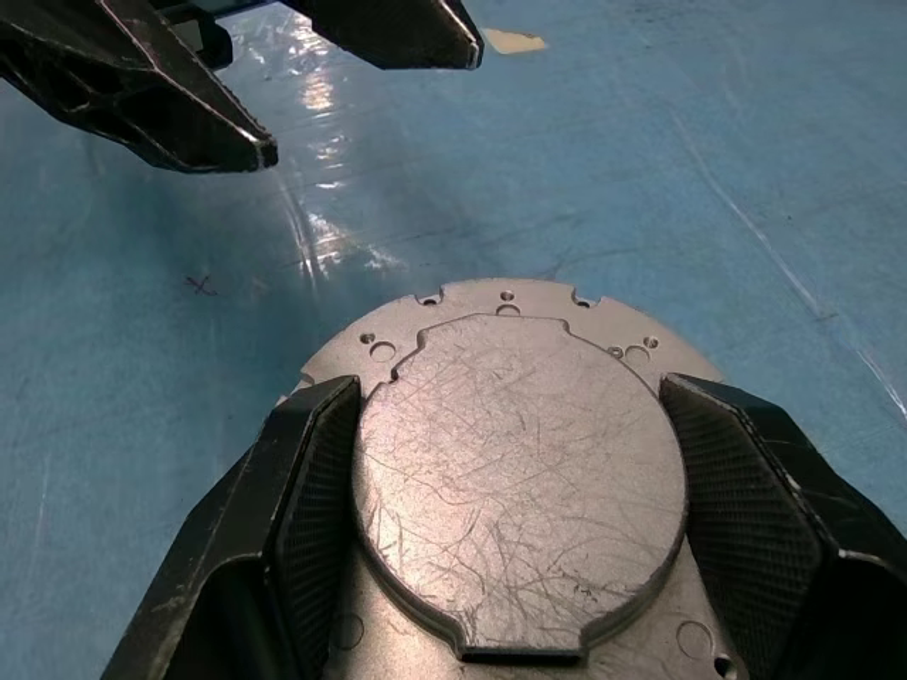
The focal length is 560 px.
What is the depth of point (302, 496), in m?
0.07
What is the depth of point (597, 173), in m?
0.21
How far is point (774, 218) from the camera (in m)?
0.19
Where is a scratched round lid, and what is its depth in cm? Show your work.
Location: (520, 485)
Edge pixels: (360, 523), (665, 416)
Size in the image = √((665 - 360)² + (523 - 416)²) = 323 px
True size ≈ 5.1 cm
Depth = focal length · true size / size in the image = 560 · 5.1 / 323 = 8.8 cm
